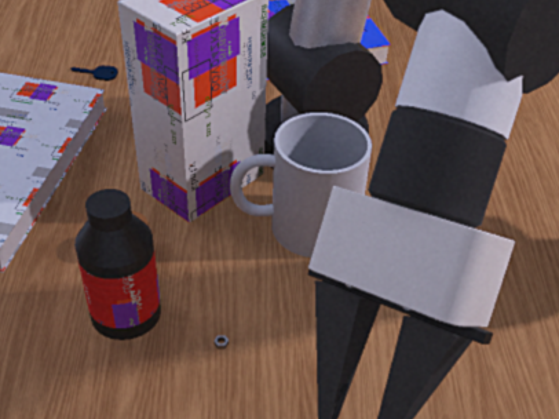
Looking at the spot at pixel [428, 138] and the mug at [302, 185], the one further back is the mug at [302, 185].
The distance between the lens and the bottle at [117, 268] is 54.4 centimeters.
From the camera's viewpoint, the farther of the spot at pixel [51, 128] and the spot at pixel [216, 110] is the spot at pixel [51, 128].
The distance between the lens and the spot at pixel [430, 4] is 36.6 centimeters.
The spot at pixel [256, 139] sits 71.0 centimeters from the camera.
